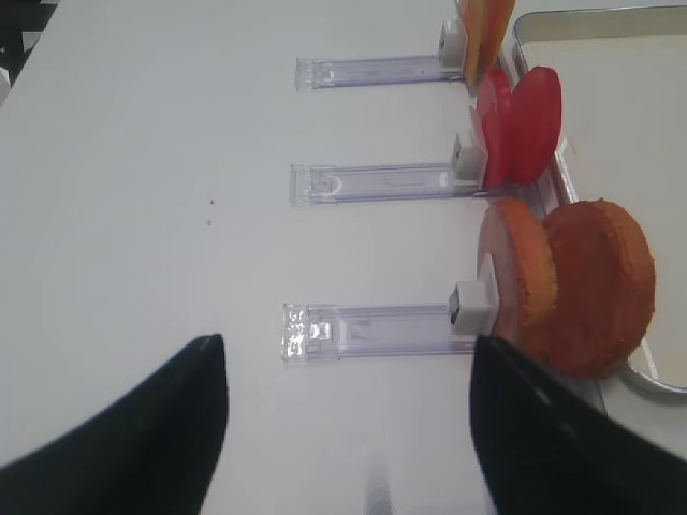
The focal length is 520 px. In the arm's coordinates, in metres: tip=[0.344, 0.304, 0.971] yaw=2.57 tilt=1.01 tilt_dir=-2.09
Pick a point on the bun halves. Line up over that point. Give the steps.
Bun halves: at (586, 285)
Going straight down, the gripper lands at: (378, 508)
Gap right in the picture ≈ 0.116 m
Gap up in the picture ≈ 0.093 m
Picture right, in the arm's axes = (cos(yaw), sin(yaw)) = (cos(2.57), sin(2.57)) = (-0.841, 0.541)
Picture up, in the arm's axes = (-sin(yaw), cos(yaw)) = (-0.541, -0.841)
Move = gap right × picture right + gap up × picture up = 0.116 × (-0.841, 0.541) + 0.093 × (-0.541, -0.841) = (-0.148, -0.015) m
Goal = tip + move = (0.344, 0.304) + (-0.148, -0.015) = (0.196, 0.289) m
Distance to move = √((-0.148)² + (-0.015)²) = 0.149 m
Already lined up (within 0.02 m)? 0.149 ≥ 0.02, so no
